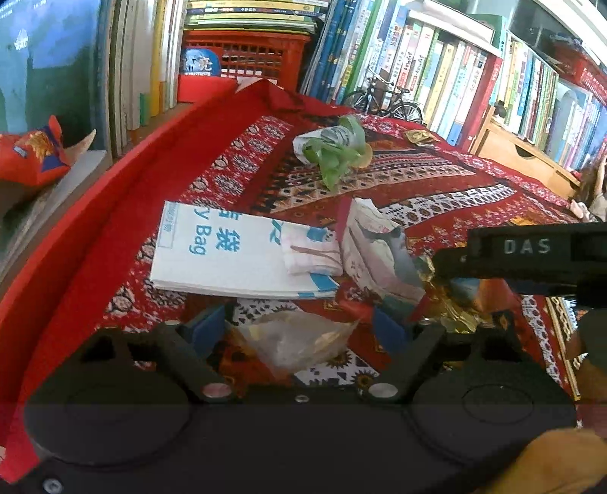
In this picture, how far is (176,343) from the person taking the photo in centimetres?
8.0

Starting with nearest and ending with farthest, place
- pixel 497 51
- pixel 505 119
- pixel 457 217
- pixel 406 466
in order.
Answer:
pixel 406 466 < pixel 457 217 < pixel 497 51 < pixel 505 119

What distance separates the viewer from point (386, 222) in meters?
0.168

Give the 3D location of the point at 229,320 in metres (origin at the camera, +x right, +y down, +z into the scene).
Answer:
(-0.043, 0.048, 0.160)

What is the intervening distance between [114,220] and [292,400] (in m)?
0.175

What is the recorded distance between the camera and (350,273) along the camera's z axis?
19.8 cm

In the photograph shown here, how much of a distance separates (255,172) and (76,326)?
0.212 m

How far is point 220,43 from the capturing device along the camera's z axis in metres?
0.383

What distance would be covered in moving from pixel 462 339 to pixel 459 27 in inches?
23.33

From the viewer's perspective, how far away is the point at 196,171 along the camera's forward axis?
0.748 feet

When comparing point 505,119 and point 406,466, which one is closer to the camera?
point 406,466

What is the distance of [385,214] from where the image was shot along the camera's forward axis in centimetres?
27.1

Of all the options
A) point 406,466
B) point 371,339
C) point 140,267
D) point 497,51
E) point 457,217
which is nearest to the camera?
point 406,466

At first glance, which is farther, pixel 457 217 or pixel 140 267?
pixel 457 217

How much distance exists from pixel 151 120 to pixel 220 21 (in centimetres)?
20.3

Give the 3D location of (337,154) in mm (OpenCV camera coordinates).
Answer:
(34, -81, 262)

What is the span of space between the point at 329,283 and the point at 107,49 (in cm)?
29.5

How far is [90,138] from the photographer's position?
16.8cm

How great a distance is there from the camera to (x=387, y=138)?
45.0 cm

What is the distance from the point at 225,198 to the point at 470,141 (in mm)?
519

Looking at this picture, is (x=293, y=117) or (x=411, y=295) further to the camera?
(x=293, y=117)

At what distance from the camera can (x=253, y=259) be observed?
184mm

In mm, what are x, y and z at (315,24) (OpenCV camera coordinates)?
(21, -347, 360)
